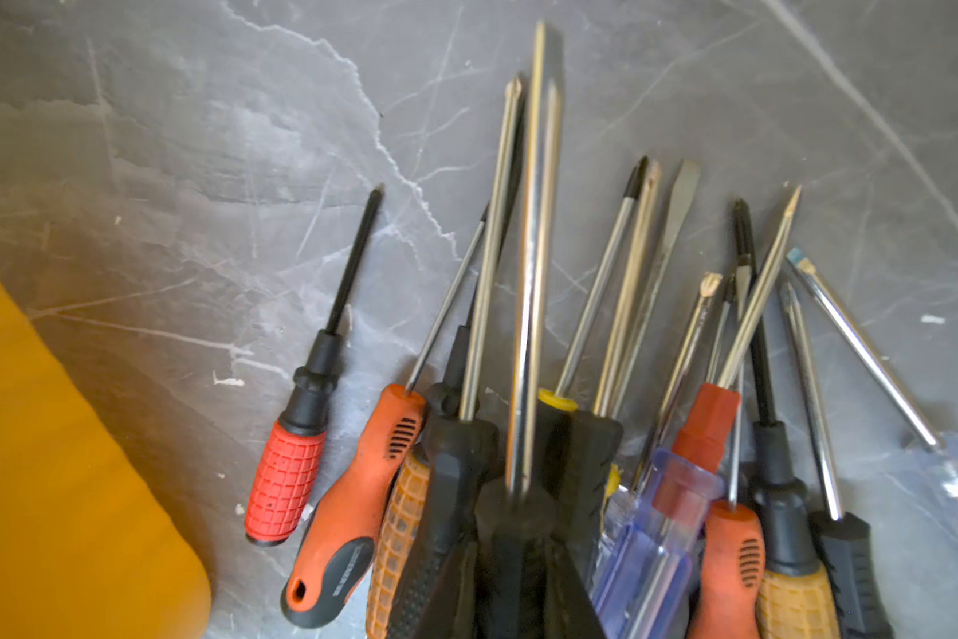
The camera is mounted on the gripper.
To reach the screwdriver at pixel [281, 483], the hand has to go left.
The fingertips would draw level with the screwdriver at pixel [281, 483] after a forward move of 36 millimetres.
